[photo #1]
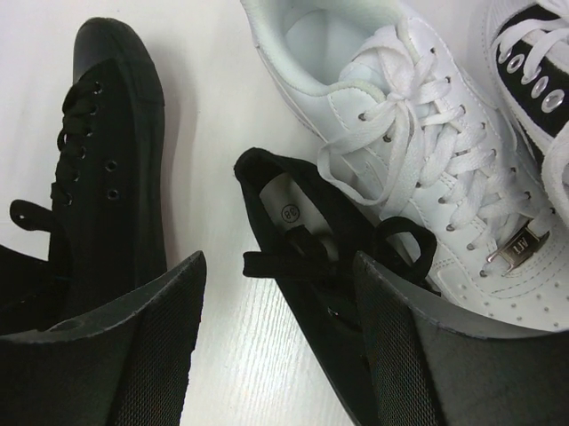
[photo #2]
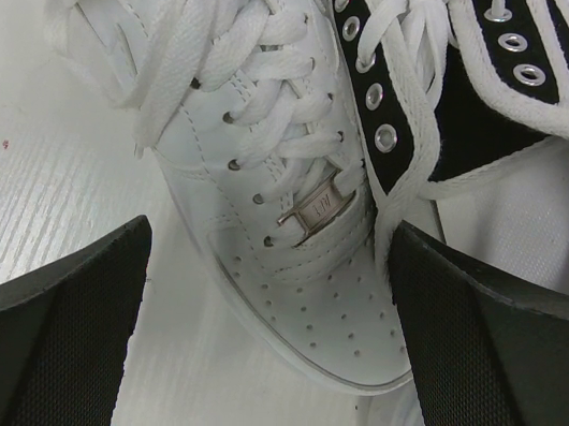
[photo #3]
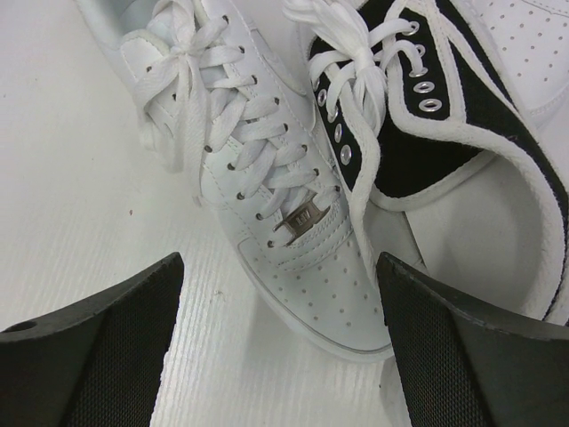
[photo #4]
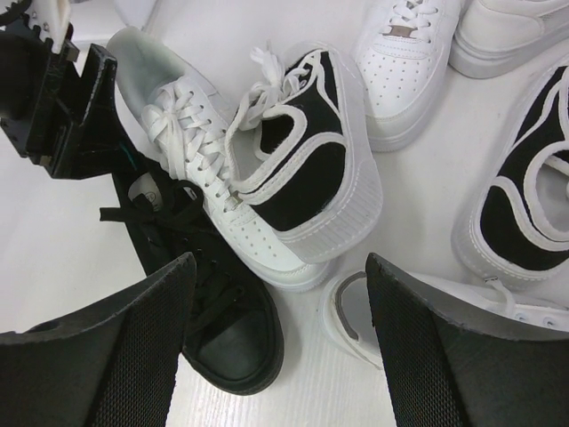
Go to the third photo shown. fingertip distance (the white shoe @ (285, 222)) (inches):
0.8
